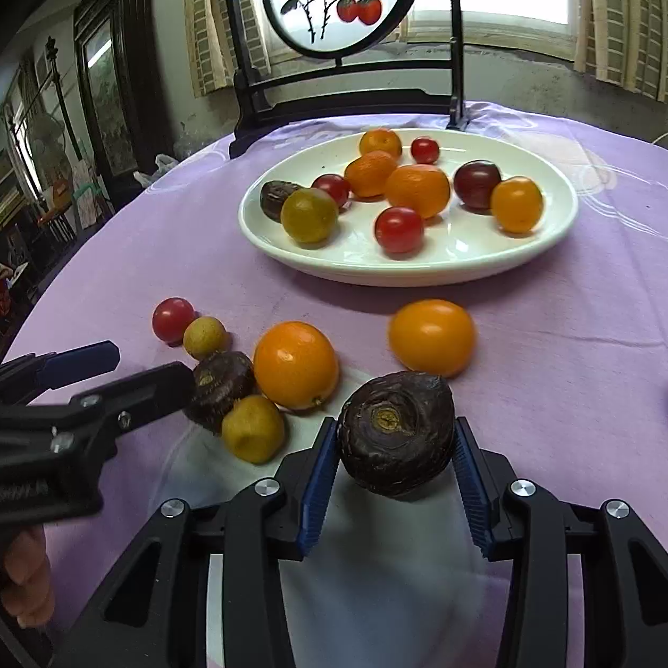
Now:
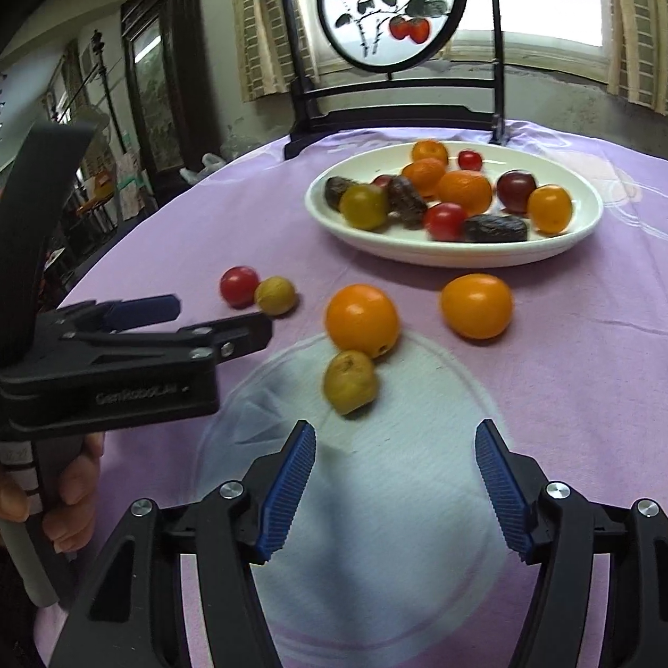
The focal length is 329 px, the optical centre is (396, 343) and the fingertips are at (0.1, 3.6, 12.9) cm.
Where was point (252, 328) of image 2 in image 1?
[158, 387]
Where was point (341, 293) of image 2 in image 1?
[270, 334]
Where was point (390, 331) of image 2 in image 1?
[326, 378]
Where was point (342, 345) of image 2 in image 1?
[271, 397]
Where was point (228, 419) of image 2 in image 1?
[172, 479]
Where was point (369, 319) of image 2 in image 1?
[300, 366]
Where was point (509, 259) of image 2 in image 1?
[471, 274]
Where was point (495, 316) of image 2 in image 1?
[453, 350]
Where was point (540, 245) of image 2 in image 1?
[506, 257]
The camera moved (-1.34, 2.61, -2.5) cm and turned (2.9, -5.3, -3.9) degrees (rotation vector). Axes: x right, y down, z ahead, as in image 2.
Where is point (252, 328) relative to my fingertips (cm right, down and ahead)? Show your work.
Match in image 1: (158, 387)
Lens distortion: too large to triangulate
Depth ≈ 14.2 cm
Right of the camera ≈ -6.7 cm
Down from the camera ≈ -0.7 cm
Offset = (right, down, depth) − fingertips = (-6.7, -0.7, 14.2) − (0.1, 3.6, 12.9) = (-6.8, -4.3, 1.3) cm
Would the fingertips close on that exact spot? no
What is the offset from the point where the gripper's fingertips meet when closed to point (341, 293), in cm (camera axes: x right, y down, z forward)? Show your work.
Match in image 1: (270, 334)
Lens distortion: small
Without the rotation = (270, 334) rotated by (-2.9, 5.3, 3.9) degrees = (304, 343)
Parallax in y = 343 − 293 = 50 px
Pixels from centre = 343 − 343 = 0 px
Depth = (focal length × move down − pixels from centre × move ahead) ÷ parallax = (329 × 2.61 − 0 × (-2.5)) ÷ 50 = (858.69 − 0) ÷ 50 = 858.69 ÷ 50 = 17.2 cm
Right of the camera = (x − centre x) × depth ÷ focal length = (341 − 396) × 17.2 ÷ 329 = -2.9 cm
Down from the camera = (y − centre y) × depth ÷ focal length = (293 − 343) × 17.2 ÷ 329 = -2.6 cm
Offset = (right, down, depth) − fingertips = (-2.9, -2.6, 17.2) − (0.1, 3.6, 12.9) = (-3.0, -6.2, 4.3) cm
Would the fingertips close on that exact spot? no
